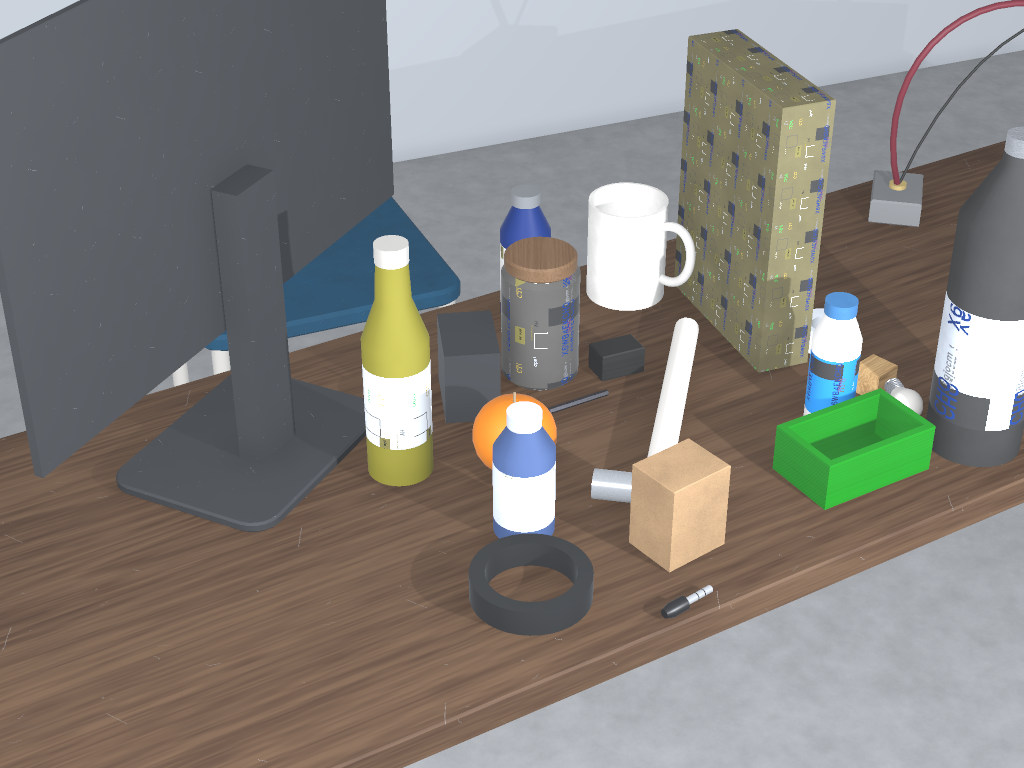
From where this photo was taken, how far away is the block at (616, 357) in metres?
about 1.65 metres

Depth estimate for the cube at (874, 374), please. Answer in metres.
about 1.62 metres

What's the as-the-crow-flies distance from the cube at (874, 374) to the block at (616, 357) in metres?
about 0.25 metres

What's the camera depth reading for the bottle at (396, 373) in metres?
about 1.45 metres

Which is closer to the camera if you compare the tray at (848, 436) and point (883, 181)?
the tray at (848, 436)

